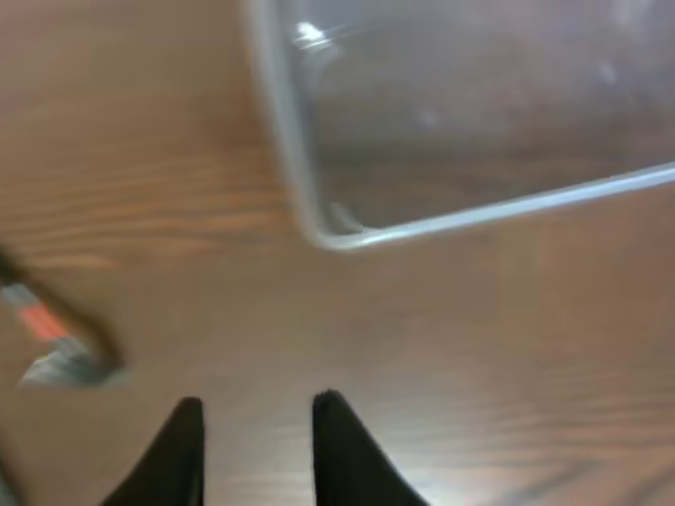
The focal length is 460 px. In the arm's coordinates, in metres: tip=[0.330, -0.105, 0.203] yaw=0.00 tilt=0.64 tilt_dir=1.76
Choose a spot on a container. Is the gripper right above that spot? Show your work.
Container: at (471, 111)
Going straight down, the gripper lands at: (318, 357)
Error right in the picture ≈ 0.109 m
Error up in the picture ≈ 0.170 m
Picture right, in the arm's axes = (cos(yaw), sin(yaw)) = (cos(0.00), sin(0.00)) = (1.000, 0.000)
Picture up, in the arm's axes = (-sin(yaw), cos(yaw)) = (0.000, 1.000)
Move = error right × picture right + error up × picture up = 0.109 × (1.000, 0.000) + 0.170 × (0.000, 1.000) = (0.109, 0.170) m
New position = tip + move = (0.330, -0.105) + (0.109, 0.170) = (0.439, 0.065) m
Distance to move = √(0.109² + 0.170²) = 0.202 m
Lined up (within 0.02 m)? 0.202 ≥ 0.02, so no
